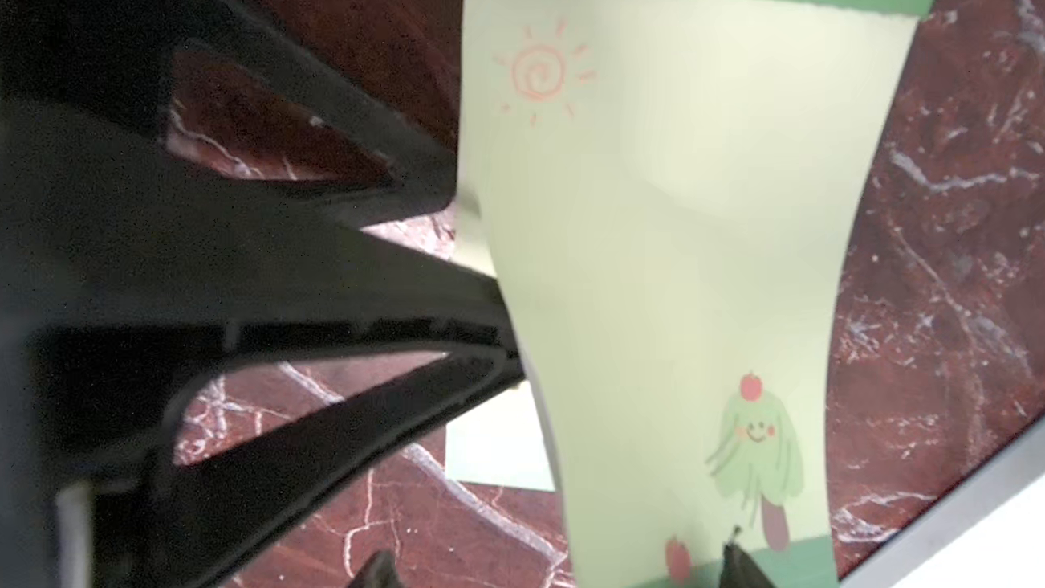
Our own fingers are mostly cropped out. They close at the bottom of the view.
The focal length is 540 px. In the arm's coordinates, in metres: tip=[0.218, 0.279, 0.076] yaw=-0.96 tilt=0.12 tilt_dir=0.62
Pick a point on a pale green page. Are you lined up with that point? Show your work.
Pale green page: pixel (672, 120)
Spot straight below the gripper: (559, 370)
Offset right in the picture: about 0.025 m
Offset up in the picture: about 0.068 m
Picture right, in the arm's axes = (cos(yaw), sin(yaw)) = (cos(-0.96), sin(-0.96)) = (0.574, -0.819)
Picture up, in the arm's axes = (-sin(yaw), cos(yaw)) = (0.819, 0.574)
Move = offset right * picture right + offset up * picture up = 0.025 * (0.574, -0.819) + 0.068 * (0.819, 0.574) = (0.070, 0.019) m
Target = tip + move = (0.218, 0.279) + (0.070, 0.019) = (0.288, 0.298) m
Length of the move = sqrt(0.070^2 + 0.019^2) = 0.073 m
Lined up (within 0.02 m)? 0.073 >= 0.02, so no
